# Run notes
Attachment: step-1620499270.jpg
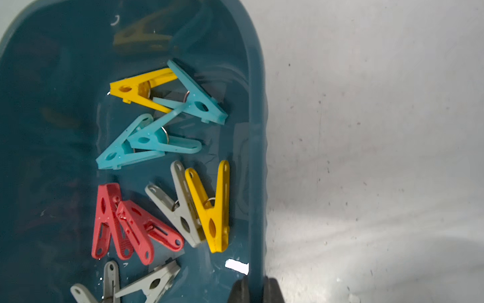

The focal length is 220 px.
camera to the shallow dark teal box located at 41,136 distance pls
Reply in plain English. The shallow dark teal box located at 41,136 sits 15.9 cm from the camera.
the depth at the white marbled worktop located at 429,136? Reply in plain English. From the lens, the white marbled worktop located at 429,136 is about 14.6 cm away.
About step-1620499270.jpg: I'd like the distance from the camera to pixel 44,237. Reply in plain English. Looking through the camera, pixel 44,237 is about 15.8 cm away.
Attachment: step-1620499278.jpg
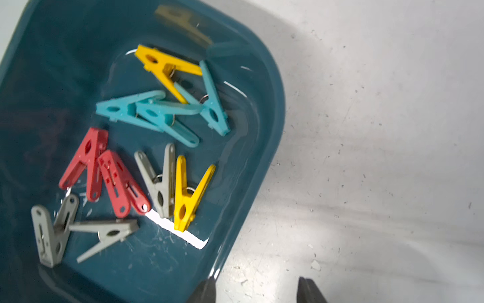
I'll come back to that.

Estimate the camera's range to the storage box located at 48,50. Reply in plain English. Looking through the camera, the storage box located at 48,50 is about 15.7 cm away.
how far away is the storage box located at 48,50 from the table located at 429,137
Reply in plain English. The table located at 429,137 and the storage box located at 48,50 sit about 27.7 cm from each other.
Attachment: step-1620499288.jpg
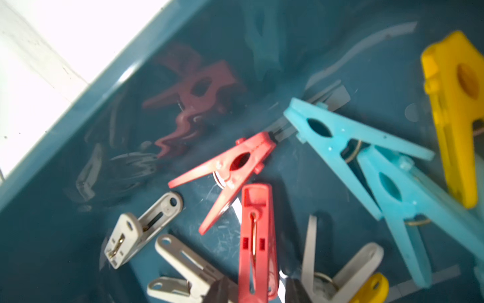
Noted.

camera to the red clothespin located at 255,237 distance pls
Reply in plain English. Relative to the camera, the red clothespin located at 255,237 sits at a depth of 9.4 cm.
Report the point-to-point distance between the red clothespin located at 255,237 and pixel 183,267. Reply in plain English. The distance of the red clothespin located at 255,237 from pixel 183,267 is about 4.4 cm.
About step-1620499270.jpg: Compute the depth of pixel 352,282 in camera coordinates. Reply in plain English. Pixel 352,282 lies at roughly 15.1 cm from the camera.
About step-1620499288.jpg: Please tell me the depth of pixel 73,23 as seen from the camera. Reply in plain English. Pixel 73,23 appears at a camera distance of 14.2 cm.
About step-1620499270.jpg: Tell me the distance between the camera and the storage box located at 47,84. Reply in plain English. In camera coordinates, the storage box located at 47,84 has a depth of 15.7 cm.
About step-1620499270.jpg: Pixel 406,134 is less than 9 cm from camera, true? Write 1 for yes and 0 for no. 0
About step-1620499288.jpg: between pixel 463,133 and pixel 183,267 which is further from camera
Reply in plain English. Of pixel 463,133 and pixel 183,267, the one with the larger depth is pixel 183,267.
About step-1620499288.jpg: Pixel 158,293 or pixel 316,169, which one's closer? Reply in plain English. Of pixel 316,169 and pixel 158,293, the camera is closer to pixel 316,169.
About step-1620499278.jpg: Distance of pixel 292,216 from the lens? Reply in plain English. In camera coordinates, pixel 292,216 has a depth of 17.7 cm.
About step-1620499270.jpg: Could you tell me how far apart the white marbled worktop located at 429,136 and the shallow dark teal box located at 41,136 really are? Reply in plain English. distance from the white marbled worktop located at 429,136 to the shallow dark teal box located at 41,136 is roughly 26.3 cm
